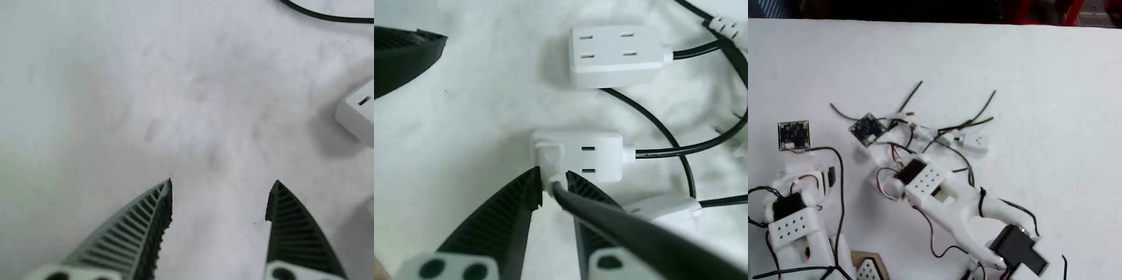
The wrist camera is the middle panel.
**Please identify which of the white plug at (x=550, y=164) and the surface at (x=467, y=115) is nearest the camera.**
white plug at (x=550, y=164)

**Need depth of the surface at (x=714, y=210) from the camera. Report lengths in millimeters. Just the number.**
155

**How far from the camera would you say the surface at (x=548, y=233) is (millimeters)? Just the number.**
158

**how far away is the surface at (x=675, y=49) from the camera in this shot
Report lengths in millimeters. Just the number.**
157

**Could you work out the distance between the white plug at (x=550, y=164) and the surface at (x=446, y=18) (millimeters)? Just the number.**
111

**Now find how far the surface at (x=467, y=115) is from the surface at (x=675, y=49). Report lengths in millimeters. Just the number.**
130

**Where along the depth axis is the surface at (x=550, y=217), counting from the camera (millimeters)? Just the number.**
158

